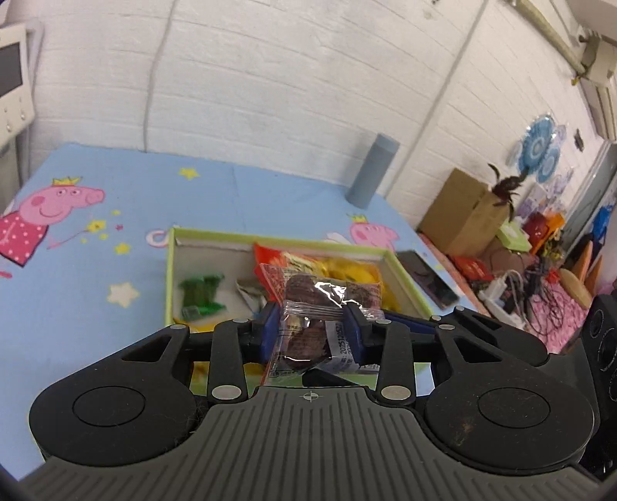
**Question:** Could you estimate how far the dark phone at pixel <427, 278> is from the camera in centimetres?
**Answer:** 54.5 cm

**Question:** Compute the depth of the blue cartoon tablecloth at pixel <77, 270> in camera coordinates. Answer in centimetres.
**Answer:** 25.7 cm

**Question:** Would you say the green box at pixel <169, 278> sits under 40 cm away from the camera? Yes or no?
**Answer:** yes

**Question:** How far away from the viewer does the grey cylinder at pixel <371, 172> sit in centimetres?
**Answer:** 65.5 cm

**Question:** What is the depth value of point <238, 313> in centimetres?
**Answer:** 31.0 cm

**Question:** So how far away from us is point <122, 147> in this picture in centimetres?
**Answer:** 49.4 cm

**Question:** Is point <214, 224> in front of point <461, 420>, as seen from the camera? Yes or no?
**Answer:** no

